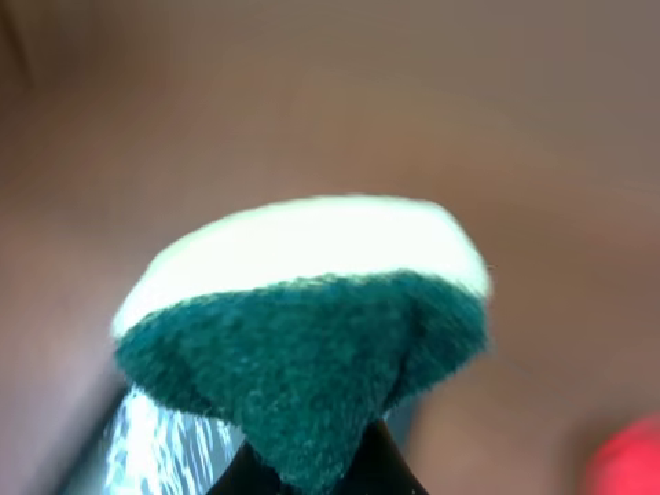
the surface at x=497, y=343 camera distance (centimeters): 36
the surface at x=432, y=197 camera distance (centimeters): 42
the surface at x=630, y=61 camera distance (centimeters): 36
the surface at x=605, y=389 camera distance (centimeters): 35
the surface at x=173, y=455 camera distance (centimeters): 29
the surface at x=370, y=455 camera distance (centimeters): 6
